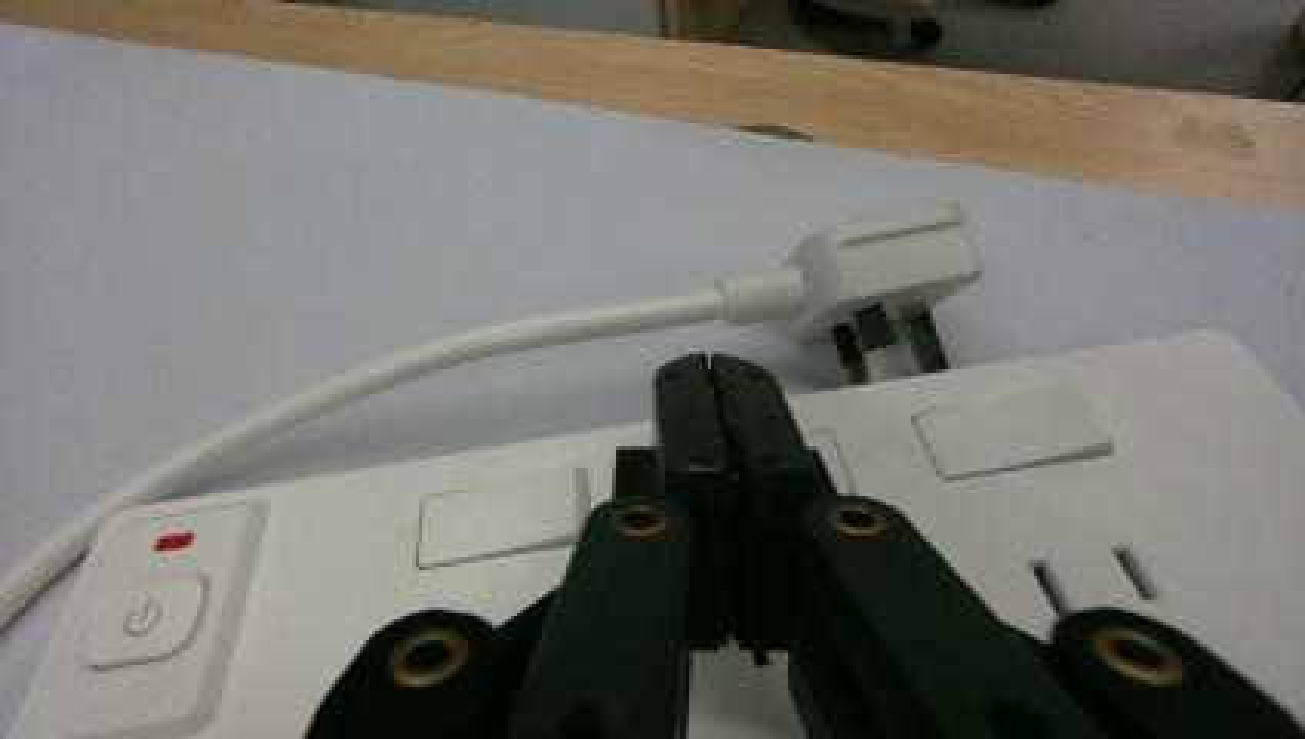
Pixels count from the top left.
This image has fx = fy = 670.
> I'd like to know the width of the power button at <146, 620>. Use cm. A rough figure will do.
Around 2 cm.
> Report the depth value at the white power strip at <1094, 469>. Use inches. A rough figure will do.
Around 4 in.
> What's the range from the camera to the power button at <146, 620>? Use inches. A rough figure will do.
Around 4 in.
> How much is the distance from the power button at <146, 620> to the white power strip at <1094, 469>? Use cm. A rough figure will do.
Around 15 cm.
